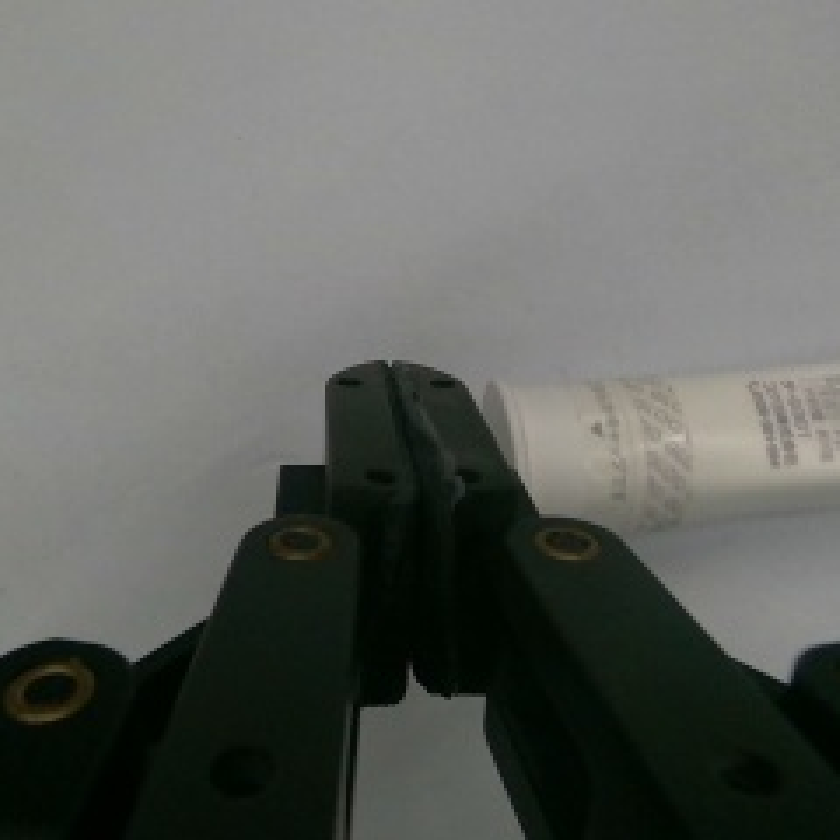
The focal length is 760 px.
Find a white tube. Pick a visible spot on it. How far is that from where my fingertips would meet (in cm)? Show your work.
Where the fingertips would meet: at (404, 433), depth ≈ 11.2 cm
White tube: at (782, 435), depth ≈ 10.9 cm
Ahead = object depth − fingertip depth = 10.9 − 11.2 = -0.3 cm
Right of the fingertips ≈ 5.5 cm
Down from the fingertips ≈ 0.0 cm
Total distance = √(ahead² + right² + down²) = √((-0.3)² + 5.5² + 0.0²) = 5.5 cm
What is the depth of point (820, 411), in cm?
11.1
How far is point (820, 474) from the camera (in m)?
0.11
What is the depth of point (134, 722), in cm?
5.9
